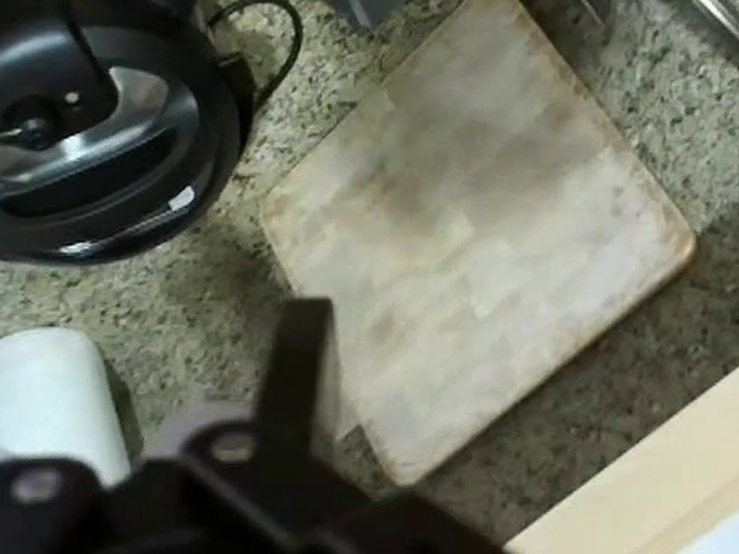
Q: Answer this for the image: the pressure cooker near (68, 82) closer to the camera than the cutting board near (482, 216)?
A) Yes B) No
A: A
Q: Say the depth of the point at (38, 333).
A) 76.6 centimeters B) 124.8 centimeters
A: B
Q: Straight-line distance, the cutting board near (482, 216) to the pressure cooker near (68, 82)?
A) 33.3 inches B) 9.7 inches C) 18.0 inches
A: C
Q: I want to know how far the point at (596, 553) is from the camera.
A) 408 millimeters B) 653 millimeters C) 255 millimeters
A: B
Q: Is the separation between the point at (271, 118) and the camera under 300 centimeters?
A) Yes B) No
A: A
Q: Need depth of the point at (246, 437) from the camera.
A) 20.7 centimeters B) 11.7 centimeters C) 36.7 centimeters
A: B
